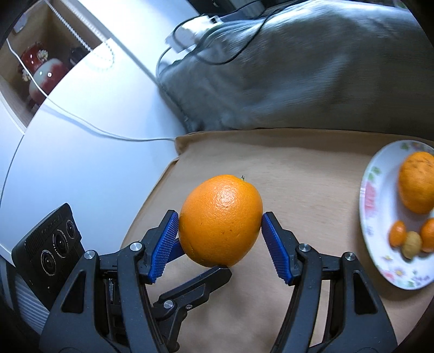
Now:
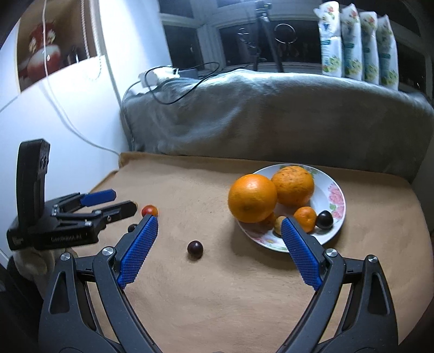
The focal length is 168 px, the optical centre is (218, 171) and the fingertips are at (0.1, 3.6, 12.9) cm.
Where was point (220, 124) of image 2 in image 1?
[318, 83]
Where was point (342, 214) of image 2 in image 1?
out of view
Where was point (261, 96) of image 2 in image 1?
[375, 39]
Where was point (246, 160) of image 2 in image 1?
[359, 132]
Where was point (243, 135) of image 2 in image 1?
[355, 98]
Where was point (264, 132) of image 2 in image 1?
[383, 95]
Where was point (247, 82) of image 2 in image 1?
[346, 16]
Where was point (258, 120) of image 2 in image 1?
[376, 76]
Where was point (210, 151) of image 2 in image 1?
[305, 122]
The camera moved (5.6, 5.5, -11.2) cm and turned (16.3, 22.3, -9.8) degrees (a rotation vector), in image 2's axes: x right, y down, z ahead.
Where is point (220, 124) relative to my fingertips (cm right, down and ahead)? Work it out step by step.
Match in image 1: (318, 83)
Lens distortion: too large to triangulate
Depth ~ 32.2 cm
Right of the camera ~ 0.5 cm
Down from the camera ~ -9.2 cm
From the fingertips = (right, down, depth) - fingertips = (0.5, -9.2, 32.2) - (0.1, 3.6, 12.9) = (0.4, -12.8, 19.3) cm
Between the fingers? no
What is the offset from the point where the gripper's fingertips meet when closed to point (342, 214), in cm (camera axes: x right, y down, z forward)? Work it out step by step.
Match in image 1: out of view, so can't triangulate
Depth ~ 18.2 cm
Right of the camera ~ 17.4 cm
Down from the camera ~ 6.0 cm
From the fingertips = (right, down, depth) - fingertips = (17.4, 6.0, 18.2) - (0.1, 3.6, 12.9) = (17.3, 2.4, 5.3) cm
Between the fingers? no
